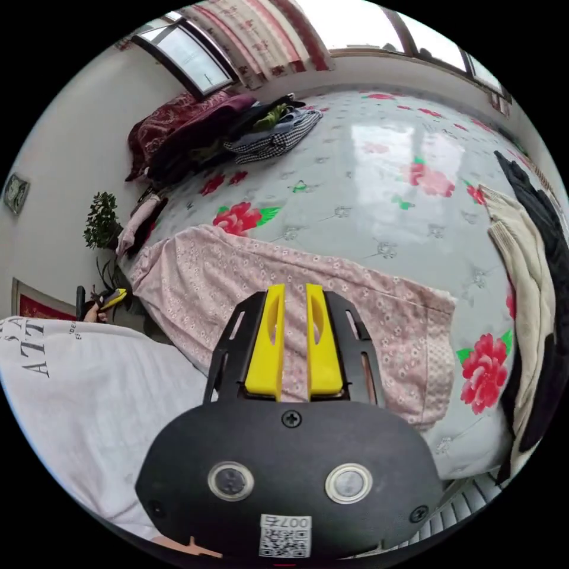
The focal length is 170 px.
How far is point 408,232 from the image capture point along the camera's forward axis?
0.757 feet

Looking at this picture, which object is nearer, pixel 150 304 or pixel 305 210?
pixel 305 210

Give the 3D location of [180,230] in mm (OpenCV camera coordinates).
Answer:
(-399, -227, 529)

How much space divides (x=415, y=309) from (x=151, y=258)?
760 millimetres

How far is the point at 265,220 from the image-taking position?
0.354m

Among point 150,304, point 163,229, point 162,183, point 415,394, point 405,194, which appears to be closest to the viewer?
point 415,394

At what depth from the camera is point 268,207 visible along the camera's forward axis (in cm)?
36.8

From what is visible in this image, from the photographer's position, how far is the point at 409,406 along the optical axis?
0.155 metres

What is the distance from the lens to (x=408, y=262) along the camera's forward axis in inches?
8.57

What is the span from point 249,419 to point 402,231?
32.0 cm

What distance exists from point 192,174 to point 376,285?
1041mm

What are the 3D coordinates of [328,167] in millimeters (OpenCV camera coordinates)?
(105, -312, 348)

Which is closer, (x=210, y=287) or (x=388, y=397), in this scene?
(x=388, y=397)

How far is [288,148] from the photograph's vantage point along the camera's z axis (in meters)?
0.425

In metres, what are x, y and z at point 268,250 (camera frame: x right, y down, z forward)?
(-0.036, -0.078, 0.316)

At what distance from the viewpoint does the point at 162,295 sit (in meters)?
0.408

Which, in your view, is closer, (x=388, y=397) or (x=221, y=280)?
(x=388, y=397)

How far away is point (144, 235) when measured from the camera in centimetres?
69.5

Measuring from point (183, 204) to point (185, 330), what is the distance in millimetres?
604

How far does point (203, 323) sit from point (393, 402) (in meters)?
0.364

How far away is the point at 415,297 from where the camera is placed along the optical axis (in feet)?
0.649

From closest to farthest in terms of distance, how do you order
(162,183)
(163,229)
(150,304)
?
(150,304) < (163,229) < (162,183)

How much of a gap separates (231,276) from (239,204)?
23.5cm
